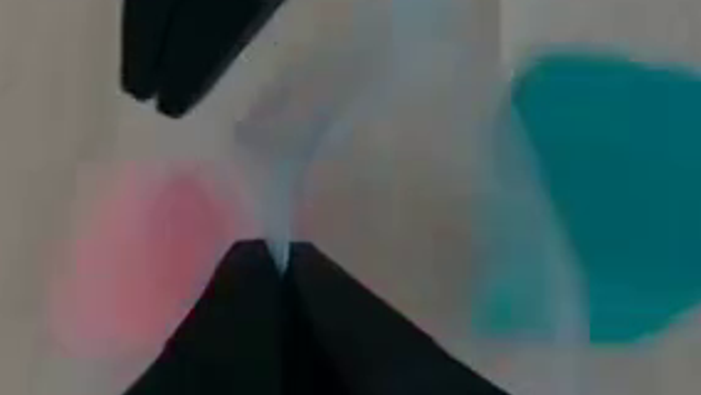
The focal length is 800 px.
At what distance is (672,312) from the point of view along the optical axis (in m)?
0.263

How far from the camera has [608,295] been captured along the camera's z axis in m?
0.264

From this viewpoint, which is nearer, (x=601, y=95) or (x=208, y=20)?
(x=208, y=20)

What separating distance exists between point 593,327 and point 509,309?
0.024m

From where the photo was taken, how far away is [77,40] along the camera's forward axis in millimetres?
285

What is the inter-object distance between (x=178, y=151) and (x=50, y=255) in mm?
57

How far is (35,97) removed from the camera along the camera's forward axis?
0.915 ft

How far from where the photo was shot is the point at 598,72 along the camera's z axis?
28.3 cm

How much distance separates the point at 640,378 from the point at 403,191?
0.088 meters

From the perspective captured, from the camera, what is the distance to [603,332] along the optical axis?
0.262 metres

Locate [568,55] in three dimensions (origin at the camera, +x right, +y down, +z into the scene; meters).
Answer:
(0.072, -0.049, 0.285)

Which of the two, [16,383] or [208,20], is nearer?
[208,20]

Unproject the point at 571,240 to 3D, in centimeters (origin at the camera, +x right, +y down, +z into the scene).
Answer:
(6.7, 1.3, 26.8)

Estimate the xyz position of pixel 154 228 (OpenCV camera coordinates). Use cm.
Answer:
(-6.7, 1.1, 26.7)

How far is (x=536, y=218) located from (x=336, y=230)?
0.207 ft

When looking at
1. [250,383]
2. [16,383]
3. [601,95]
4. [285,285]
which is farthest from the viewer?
[601,95]

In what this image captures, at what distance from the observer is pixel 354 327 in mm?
80

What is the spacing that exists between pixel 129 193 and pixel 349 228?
0.076 m

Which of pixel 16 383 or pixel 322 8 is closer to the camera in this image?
pixel 16 383

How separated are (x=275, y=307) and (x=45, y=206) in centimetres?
21.1

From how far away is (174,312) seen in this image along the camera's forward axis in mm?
260

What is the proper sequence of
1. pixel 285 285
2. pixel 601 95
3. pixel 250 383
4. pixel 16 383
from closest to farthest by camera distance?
pixel 250 383
pixel 285 285
pixel 16 383
pixel 601 95

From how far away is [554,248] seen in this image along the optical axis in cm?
26.8
